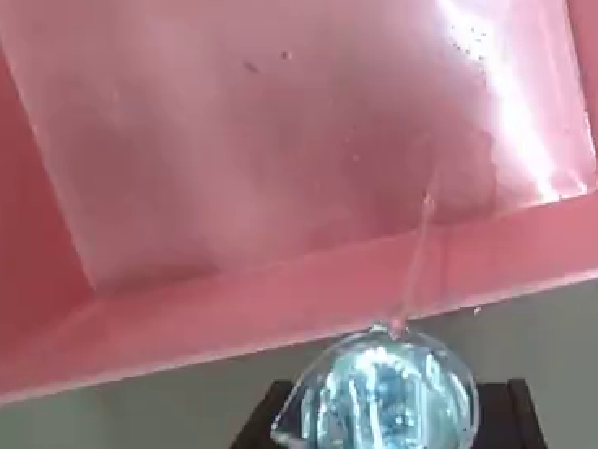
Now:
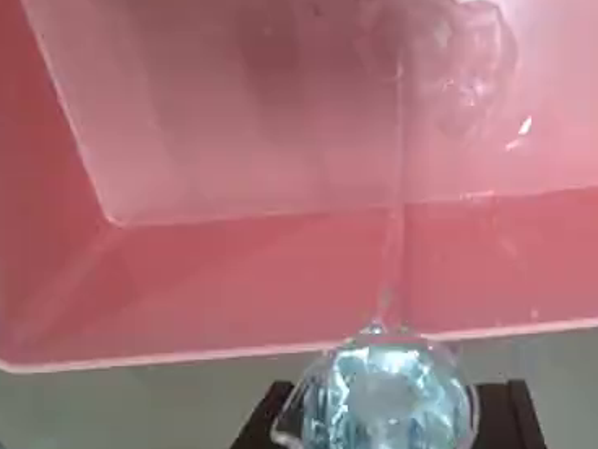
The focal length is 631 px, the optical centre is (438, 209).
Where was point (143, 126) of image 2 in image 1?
[125, 201]
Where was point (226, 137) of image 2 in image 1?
[195, 202]
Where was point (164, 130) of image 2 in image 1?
[142, 203]
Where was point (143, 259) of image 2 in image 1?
[120, 319]
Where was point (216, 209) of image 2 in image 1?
[192, 274]
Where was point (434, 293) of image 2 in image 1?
[368, 299]
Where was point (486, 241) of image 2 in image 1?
[429, 259]
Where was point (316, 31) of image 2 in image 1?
[259, 94]
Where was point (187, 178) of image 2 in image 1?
[165, 246]
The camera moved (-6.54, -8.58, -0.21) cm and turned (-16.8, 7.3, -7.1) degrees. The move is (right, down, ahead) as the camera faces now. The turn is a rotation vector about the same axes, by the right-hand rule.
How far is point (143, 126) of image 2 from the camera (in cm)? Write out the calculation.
Same point in image 1: (125, 201)
Lens distortion: small
Corrected for the turn = (125, 201) rotated by (16.8, -7.3, 7.1) degrees = (10, -50)
Parallax in y = -50 - 126 = -176 px
Pixels from centre = -50 - 209 = -259 px
Depth = (focal length × move down - pixels from centre × move ahead) / parallax = (631 × (-8.58) - (-259) × (-0.21)) / (-176) = (-5413.98 - 54.39) / (-176) = -5468.37 / (-176) = 31.1 cm
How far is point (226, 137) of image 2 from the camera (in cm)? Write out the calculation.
Same point in image 1: (195, 202)
Lens distortion: small
Corrected for the turn = (195, 202) rotated by (16.8, -7.3, 7.1) degrees = (95, -36)
Parallax in y = -36 - 137 = -173 px
Pixels from centre = -36 - 209 = -245 px
Depth = (focal length × move down - pixels from centre × move ahead) / parallax = (631 × (-8.58) - (-245) × (-0.21)) / (-173) = (-5413.98 - 51.45) / (-173) = -5465.43 / (-173) = 31.6 cm
